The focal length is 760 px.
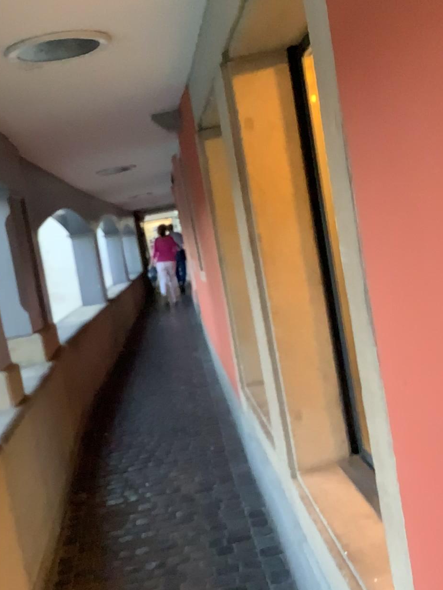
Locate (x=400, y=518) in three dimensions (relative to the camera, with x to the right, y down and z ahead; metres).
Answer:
(0.28, 0.35, 1.19)

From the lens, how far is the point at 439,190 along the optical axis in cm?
80

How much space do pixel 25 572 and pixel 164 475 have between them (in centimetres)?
169

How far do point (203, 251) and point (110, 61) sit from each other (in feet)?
5.00

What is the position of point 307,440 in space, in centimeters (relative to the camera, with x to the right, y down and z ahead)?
(29, 48, 253)

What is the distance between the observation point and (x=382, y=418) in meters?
1.21

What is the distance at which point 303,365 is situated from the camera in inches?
99.5

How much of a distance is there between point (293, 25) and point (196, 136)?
2.20 meters

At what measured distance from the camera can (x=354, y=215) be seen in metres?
1.16

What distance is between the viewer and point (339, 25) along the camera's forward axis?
41.1 inches

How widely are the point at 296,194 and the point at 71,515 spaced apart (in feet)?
7.77

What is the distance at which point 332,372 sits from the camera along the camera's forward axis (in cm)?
255

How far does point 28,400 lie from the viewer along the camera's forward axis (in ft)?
12.9

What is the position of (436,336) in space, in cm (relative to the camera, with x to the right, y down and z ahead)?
(25, 5, 88)

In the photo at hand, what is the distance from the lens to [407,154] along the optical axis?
875 mm

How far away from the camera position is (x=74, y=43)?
2.66 m

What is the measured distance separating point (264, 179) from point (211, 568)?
1645mm
